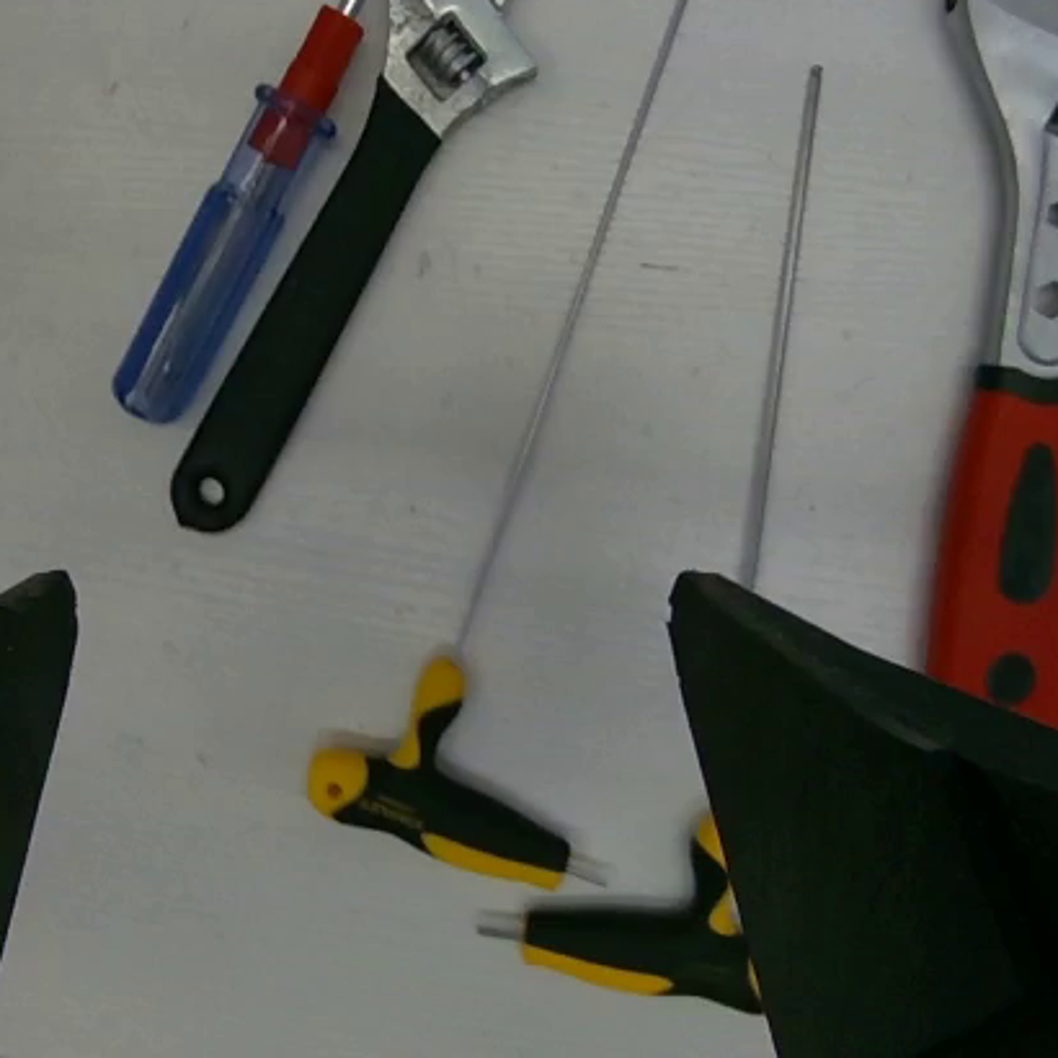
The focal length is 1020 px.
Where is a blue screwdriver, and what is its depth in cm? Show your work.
Pixel: (220, 272)
Endpoints: (256, 100), (330, 137)
Size in the image = √((330 - 256)² + (137 - 100)²) = 83 px
Physical size ≈ 2.2 cm
Depth = focal length · physical size / size in the image = 1020 · 2.2 / 83 = 27.0 cm
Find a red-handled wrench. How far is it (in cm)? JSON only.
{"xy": [1041, 414], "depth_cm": 24.7}
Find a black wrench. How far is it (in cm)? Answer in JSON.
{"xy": [334, 259], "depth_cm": 27.3}
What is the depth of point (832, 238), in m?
0.26
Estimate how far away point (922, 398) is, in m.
0.26
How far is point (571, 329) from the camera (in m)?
0.27
